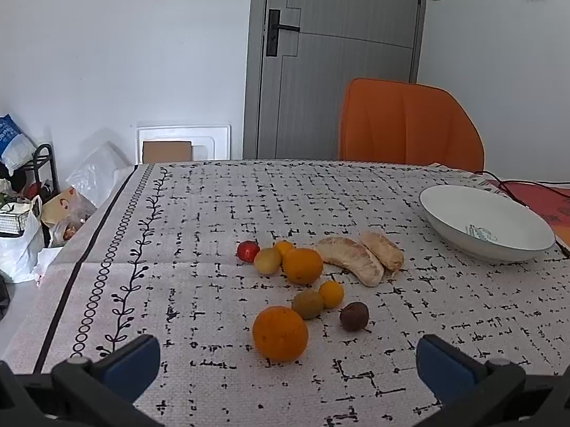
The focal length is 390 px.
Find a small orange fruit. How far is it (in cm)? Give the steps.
Pixel: (281, 333)
Edge pixels: (252, 333), (307, 333)
Apparent span = 307 - 252 = 55 px
Physical span ≈ 4.1 cm
Depth = focal length × physical span / apparent span = 390 × 4.1 / 55 = 29.1 cm
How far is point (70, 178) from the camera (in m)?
1.61
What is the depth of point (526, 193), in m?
0.74
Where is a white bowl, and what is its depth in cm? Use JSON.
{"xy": [487, 225], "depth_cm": 53.2}
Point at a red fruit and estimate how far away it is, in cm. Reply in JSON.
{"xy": [248, 248], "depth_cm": 40.0}
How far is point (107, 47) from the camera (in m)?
1.52
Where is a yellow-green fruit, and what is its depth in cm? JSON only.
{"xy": [307, 303], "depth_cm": 33.1}
